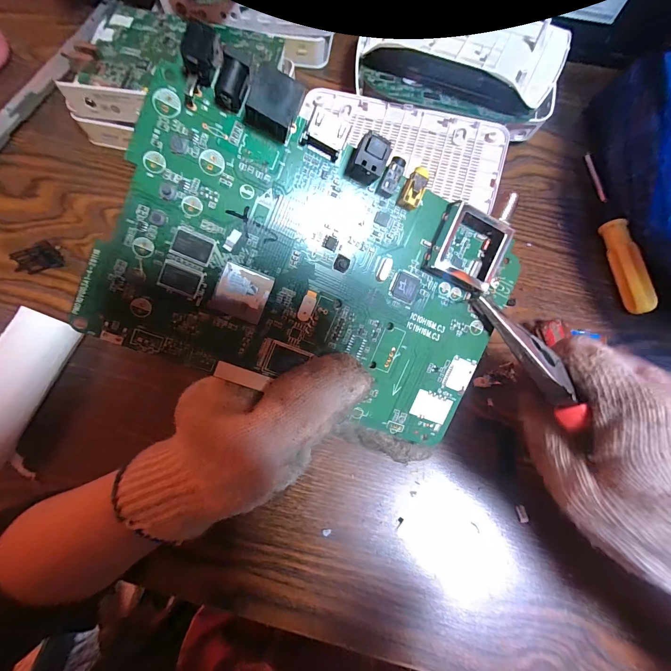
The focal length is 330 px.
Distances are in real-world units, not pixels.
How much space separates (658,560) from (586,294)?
21.2 cm

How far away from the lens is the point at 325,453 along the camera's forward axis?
0.801 feet

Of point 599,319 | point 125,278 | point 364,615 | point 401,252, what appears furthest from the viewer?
point 599,319

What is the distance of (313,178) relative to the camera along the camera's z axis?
13.0 cm

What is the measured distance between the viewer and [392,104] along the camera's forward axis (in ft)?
0.941

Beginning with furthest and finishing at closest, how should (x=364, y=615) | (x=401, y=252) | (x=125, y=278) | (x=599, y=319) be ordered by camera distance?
(x=599, y=319)
(x=364, y=615)
(x=401, y=252)
(x=125, y=278)

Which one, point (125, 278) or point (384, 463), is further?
point (384, 463)

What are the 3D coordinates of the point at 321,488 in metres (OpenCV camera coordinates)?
(-0.010, 0.109, 0.236)

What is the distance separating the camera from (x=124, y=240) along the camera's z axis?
118 millimetres

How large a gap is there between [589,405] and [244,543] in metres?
0.222

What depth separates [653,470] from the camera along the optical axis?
5.17 inches

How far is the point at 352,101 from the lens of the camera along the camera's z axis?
0.955 feet

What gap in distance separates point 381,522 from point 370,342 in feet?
0.497

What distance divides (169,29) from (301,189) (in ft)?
1.021

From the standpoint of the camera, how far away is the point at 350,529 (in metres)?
0.227

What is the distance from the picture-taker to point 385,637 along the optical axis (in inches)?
8.33

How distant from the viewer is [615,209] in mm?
292

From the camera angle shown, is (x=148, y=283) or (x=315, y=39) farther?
(x=315, y=39)

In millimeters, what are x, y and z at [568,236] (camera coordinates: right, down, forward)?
(209, -89, 299)

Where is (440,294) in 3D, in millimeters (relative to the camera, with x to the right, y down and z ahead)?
(47, -18, 150)

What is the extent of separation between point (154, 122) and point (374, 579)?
0.271 m

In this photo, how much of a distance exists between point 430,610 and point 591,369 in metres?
0.183

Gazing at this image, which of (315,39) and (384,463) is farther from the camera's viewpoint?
(315,39)
